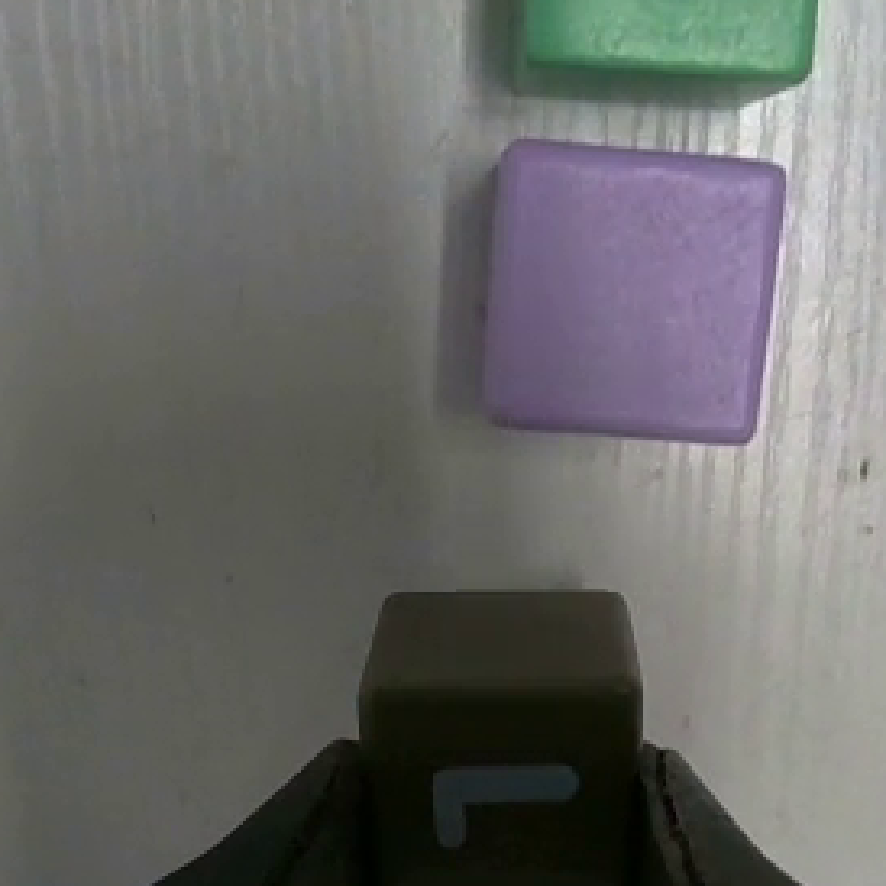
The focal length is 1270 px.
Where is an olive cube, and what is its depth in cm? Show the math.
Position in the image: (499, 696)
Edges: (367, 755), (635, 755)
Apparent size = 635 - 367 = 268 px
True size ~ 2.8 cm
Distance = focal length * true size / apparent size = 1270 * 2.8 / 268 = 13.3 cm
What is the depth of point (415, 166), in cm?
15.5
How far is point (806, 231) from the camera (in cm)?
16.1
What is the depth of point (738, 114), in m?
0.156
